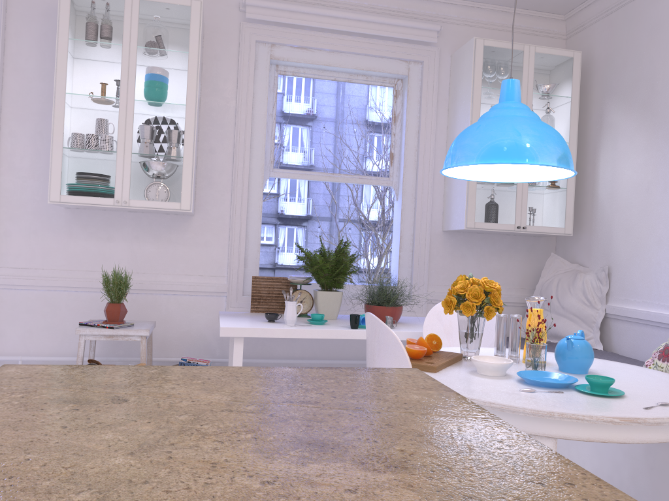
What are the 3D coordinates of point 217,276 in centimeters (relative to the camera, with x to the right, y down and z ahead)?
(-80, 18, 397)

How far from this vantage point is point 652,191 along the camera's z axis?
139 inches

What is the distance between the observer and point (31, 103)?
3725mm

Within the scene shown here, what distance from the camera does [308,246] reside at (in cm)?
749

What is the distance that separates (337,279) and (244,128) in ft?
4.29

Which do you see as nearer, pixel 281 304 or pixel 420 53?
pixel 281 304

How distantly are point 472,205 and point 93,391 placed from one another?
3.46 metres

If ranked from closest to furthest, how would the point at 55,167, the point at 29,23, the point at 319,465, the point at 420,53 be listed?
the point at 319,465 → the point at 55,167 → the point at 29,23 → the point at 420,53

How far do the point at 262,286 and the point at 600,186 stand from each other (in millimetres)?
2423

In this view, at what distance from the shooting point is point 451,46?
431 centimetres

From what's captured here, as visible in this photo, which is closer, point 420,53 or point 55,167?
point 55,167

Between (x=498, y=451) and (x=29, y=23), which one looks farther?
(x=29, y=23)

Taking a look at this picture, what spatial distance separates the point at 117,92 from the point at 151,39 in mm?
382

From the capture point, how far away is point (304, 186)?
7.47m

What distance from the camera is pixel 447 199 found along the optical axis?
13.9 ft

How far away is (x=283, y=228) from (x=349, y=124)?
327 cm

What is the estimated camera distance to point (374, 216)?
25.1 feet

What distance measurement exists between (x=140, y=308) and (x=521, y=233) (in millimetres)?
2663

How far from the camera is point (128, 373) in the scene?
0.85 m

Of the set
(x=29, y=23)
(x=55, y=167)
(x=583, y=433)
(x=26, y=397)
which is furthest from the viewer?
(x=29, y=23)

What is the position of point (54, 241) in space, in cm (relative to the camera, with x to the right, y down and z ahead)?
(-182, -6, 376)

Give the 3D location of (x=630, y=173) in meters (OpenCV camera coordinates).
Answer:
(1.91, -0.50, 3.74)

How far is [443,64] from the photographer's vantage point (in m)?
4.30
